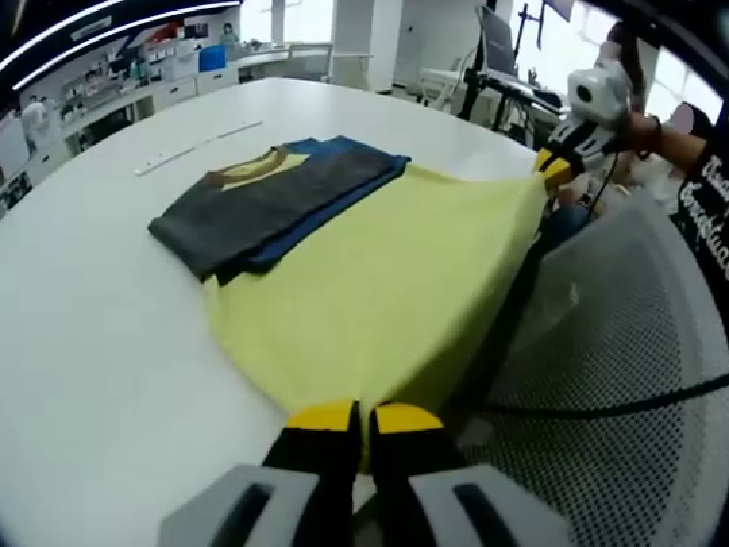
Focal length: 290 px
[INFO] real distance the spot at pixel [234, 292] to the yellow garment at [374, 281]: 122 millimeters
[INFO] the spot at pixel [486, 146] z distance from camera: 550 millimeters
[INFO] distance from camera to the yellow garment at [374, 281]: 210 millimeters
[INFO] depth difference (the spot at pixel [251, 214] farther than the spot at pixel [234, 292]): 62 millimeters
